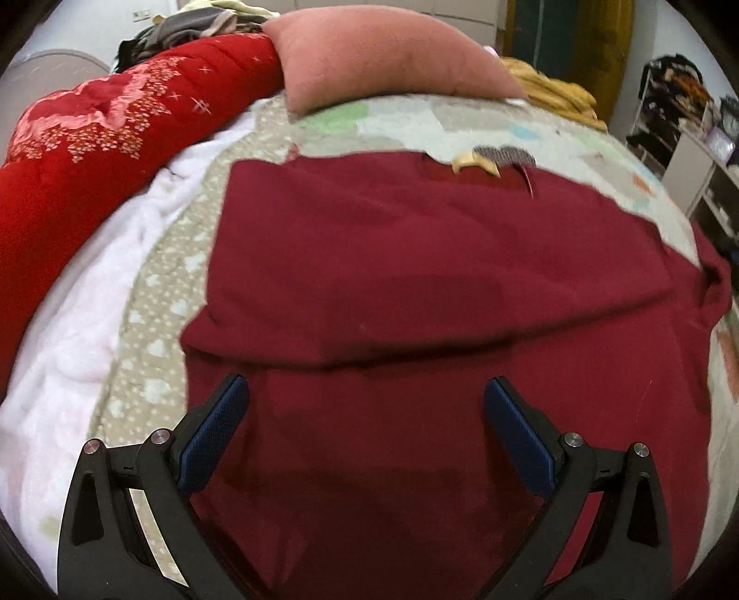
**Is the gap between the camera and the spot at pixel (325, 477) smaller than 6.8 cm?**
Nope.

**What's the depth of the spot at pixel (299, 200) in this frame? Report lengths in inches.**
6.4 in.

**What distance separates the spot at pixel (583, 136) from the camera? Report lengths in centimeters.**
31.9 cm.

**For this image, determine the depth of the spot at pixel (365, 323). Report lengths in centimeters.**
12.4 cm.

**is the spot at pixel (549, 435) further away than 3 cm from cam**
Yep.

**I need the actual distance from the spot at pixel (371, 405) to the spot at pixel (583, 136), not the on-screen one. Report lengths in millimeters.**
543 mm.

